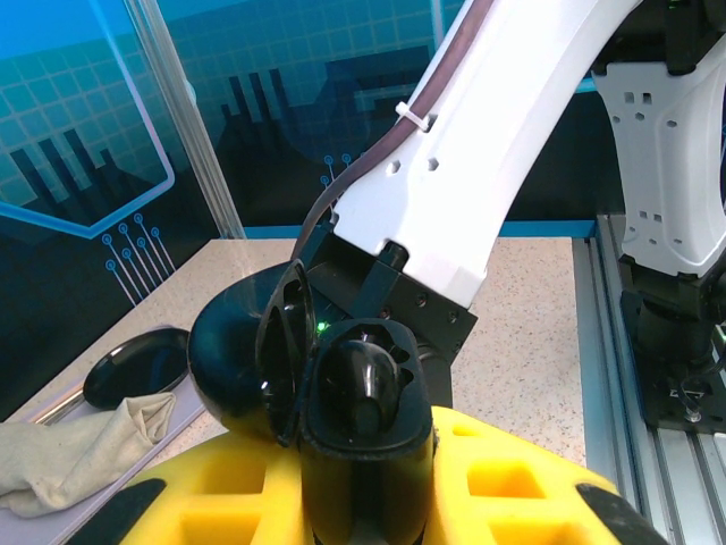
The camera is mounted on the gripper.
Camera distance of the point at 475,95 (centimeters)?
17.2 cm.
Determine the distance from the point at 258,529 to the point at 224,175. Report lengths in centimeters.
94.6 cm.
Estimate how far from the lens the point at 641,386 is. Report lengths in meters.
0.427 m.
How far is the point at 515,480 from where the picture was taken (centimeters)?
6.6 cm.
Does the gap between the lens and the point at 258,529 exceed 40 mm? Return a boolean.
True
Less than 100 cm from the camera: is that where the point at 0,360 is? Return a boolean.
True
